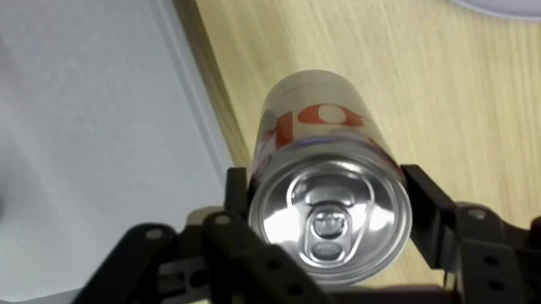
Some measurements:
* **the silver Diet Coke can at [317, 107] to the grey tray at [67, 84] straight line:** 0.22 meters.
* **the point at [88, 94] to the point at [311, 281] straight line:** 0.28 meters.
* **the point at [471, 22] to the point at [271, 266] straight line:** 0.28 meters.
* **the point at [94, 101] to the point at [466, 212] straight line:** 0.28 meters.
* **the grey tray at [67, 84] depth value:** 0.31 meters.
